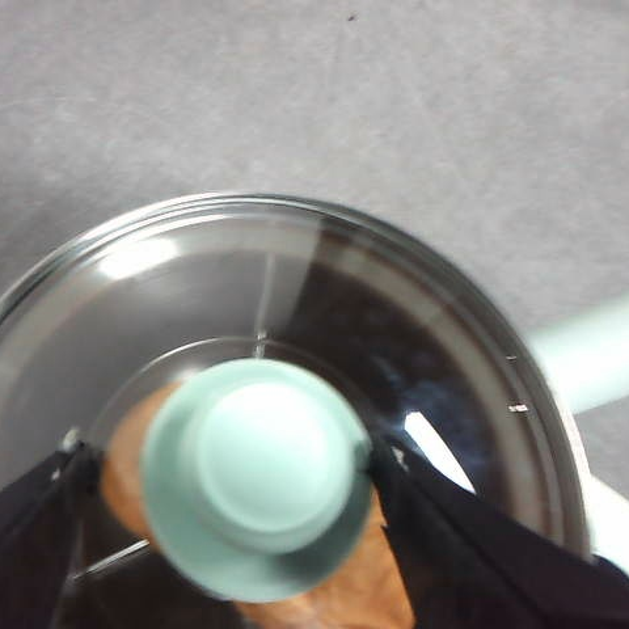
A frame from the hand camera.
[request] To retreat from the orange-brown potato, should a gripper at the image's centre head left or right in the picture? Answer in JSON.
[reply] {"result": "right"}
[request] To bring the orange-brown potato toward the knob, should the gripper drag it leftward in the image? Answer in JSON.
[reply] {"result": "no"}
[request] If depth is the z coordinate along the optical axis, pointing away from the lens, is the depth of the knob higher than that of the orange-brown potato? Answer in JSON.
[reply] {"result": "no"}
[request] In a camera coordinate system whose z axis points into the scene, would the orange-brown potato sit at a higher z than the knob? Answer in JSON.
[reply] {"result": "yes"}
